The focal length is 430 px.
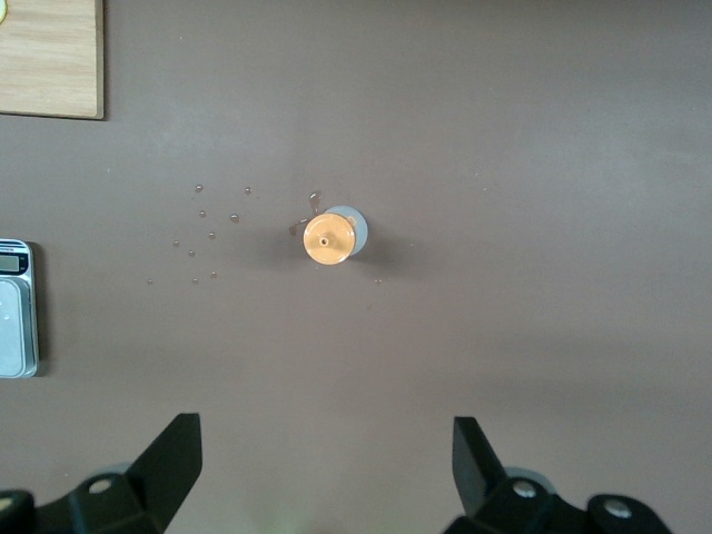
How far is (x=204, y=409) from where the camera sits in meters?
0.646

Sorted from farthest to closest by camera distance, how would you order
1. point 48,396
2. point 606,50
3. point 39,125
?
point 48,396 > point 39,125 > point 606,50

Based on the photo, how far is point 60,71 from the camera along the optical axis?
571mm

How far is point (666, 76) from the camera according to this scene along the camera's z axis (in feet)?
1.819

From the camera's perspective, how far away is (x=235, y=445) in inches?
25.68

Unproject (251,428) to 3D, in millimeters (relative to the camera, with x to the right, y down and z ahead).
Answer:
(-161, 241, 647)

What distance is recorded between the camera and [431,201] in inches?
23.21

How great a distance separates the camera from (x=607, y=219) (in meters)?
0.582

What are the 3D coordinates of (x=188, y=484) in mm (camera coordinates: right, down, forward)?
(-57, 72, 143)

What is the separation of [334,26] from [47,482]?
2.653 feet

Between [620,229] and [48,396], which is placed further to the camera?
[48,396]

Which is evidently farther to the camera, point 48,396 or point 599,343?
point 48,396

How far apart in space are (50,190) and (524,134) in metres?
0.667

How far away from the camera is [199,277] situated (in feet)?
2.029

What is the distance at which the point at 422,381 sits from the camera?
24.62 inches

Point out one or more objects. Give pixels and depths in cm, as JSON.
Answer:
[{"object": "scale", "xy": [17, 309], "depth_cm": 59.8}]

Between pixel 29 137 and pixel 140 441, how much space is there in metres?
0.472

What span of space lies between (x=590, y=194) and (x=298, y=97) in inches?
16.32
